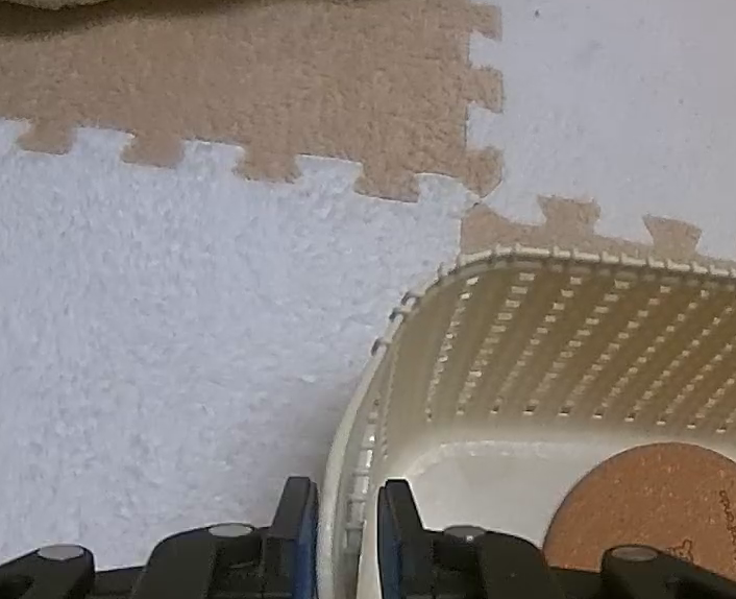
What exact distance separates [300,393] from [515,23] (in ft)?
0.70

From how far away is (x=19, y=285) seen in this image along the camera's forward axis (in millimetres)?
264

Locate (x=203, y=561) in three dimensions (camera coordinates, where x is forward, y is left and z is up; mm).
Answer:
(94, 21, -33)

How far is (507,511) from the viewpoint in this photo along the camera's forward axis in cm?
24.3

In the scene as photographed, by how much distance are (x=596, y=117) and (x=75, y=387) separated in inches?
9.68

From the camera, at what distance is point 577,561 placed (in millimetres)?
230

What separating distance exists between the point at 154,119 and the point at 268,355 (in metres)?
0.12

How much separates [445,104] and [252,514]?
0.19m

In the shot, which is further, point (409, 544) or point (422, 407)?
point (422, 407)

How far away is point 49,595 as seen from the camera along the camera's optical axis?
0.253 feet

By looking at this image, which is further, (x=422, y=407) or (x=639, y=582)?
(x=422, y=407)

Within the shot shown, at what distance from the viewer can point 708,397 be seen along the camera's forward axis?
0.767 ft

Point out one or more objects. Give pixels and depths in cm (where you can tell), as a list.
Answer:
- cream lattice basket (685, 327): 20.3 cm
- round cork coaster (673, 531)

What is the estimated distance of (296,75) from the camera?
32.5 centimetres

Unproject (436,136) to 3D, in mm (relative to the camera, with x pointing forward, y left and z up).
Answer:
(317, -28, 68)

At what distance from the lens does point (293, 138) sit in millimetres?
308

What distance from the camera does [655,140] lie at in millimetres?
332

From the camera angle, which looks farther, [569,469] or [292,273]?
[292,273]
